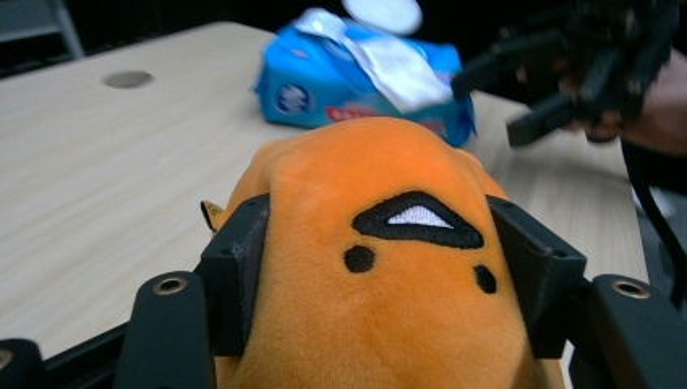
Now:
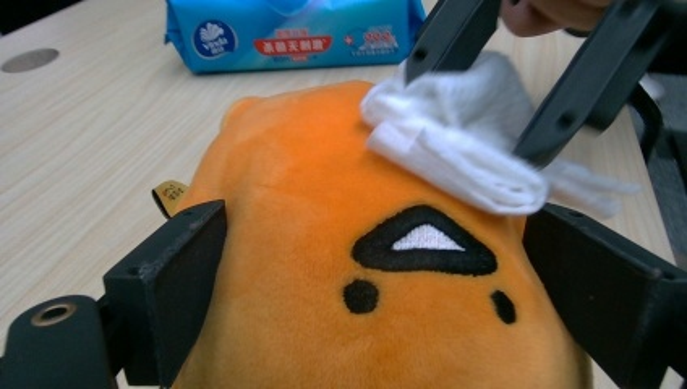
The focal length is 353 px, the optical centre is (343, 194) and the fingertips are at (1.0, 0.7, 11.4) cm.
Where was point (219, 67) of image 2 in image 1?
[292, 121]
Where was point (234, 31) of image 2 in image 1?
[312, 97]
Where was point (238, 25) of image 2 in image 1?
[317, 93]
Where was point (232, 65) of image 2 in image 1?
[303, 122]
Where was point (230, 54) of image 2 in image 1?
[304, 113]
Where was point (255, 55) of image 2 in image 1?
[324, 118]
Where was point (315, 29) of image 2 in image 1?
[380, 109]
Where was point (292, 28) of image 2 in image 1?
[360, 104]
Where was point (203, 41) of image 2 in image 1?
[282, 98]
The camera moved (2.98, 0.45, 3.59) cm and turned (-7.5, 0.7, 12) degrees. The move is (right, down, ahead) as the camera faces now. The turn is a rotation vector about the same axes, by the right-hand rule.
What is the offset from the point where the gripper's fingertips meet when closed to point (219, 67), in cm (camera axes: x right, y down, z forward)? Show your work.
Match in image 1: (292, 121)
Lens distortion: small
Without the rotation = (292, 121) rotated by (7.5, -0.7, -12) degrees = (266, 85)
Parallax in x = 266 − 219 = 47 px
Pixels from centre = 266 − 343 = -77 px
Depth = (focal length × move right − pixels from centre × move ahead) ÷ parallax = (353 × 2.98 − (-77) × 3.59) ÷ 47 = (1051.94 − (-276.43)) ÷ 47 = 1328.37 ÷ 47 = 28.3 cm
Right of the camera = (x − centre x) × depth ÷ focal length = (219 − 343) × 28.3 ÷ 353 = -9.9 cm
Down from the camera = (y − centre y) × depth ÷ focal length = (67 − 194) × 28.3 ÷ 353 = -10.2 cm
From the fingertips = (right, down, depth) − fingertips = (-9.9, -10.2, 28.3) − (1.0, 0.7, 11.4) = (-10.9, -10.9, 16.9) cm
Between the fingers? no
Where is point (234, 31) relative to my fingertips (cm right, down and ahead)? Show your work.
Match in image 1: (312, 97)
Lens distortion: small
Without the rotation = (312, 97) rotated by (7.5, -0.7, -12) degrees = (281, 55)
Parallax in x = 281 − 234 = 47 px
Pixels from centre = 281 − 343 = -62 px
Depth = (focal length × move right − pixels from centre × move ahead) ÷ parallax = (353 × 2.98 − (-62) × 3.59) ÷ 47 = (1051.94 − (-222.58)) ÷ 47 = 1274.52 ÷ 47 = 27.1 cm
Right of the camera = (x − centre x) × depth ÷ focal length = (234 − 343) × 27.1 ÷ 353 = -8.4 cm
Down from the camera = (y − centre y) × depth ÷ focal length = (31 − 194) × 27.1 ÷ 353 = -12.5 cm
From the fingertips = (right, down, depth) − fingertips = (-8.4, -12.5, 27.1) − (1.0, 0.7, 11.4) = (-9.4, -13.2, 15.7) cm
Between the fingers? no
